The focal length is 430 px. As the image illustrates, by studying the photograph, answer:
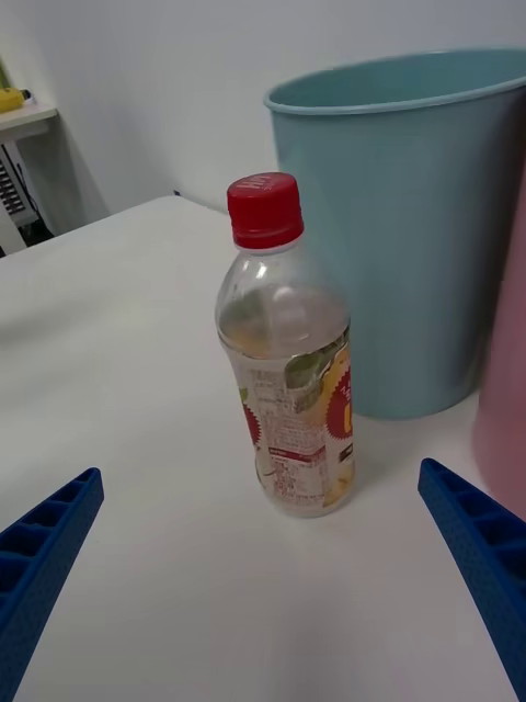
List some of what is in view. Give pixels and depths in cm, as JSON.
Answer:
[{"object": "bottle", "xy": [287, 351], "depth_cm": 19.5}]

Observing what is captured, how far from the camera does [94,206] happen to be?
1.496 meters

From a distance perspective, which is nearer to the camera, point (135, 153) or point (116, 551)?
point (116, 551)

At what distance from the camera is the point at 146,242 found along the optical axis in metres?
0.682

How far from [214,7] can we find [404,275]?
0.461 meters

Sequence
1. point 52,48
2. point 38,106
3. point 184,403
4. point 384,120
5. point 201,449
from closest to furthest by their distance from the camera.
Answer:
point 384,120 < point 201,449 < point 184,403 < point 52,48 < point 38,106

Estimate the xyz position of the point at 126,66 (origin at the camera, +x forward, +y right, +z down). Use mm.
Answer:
(773, -239, -523)

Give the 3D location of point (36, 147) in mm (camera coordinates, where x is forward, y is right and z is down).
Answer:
(1845, -960, -896)

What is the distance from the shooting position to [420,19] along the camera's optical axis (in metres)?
0.322

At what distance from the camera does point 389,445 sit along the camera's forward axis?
0.317 meters

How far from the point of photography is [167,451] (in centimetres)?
34.8

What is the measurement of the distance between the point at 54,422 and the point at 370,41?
0.436 metres

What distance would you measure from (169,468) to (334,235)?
0.211 meters

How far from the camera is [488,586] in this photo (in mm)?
94

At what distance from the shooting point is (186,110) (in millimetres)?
671

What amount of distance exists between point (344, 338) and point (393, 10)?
0.298 meters

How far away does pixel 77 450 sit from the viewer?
36.3 centimetres

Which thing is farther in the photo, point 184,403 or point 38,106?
point 38,106
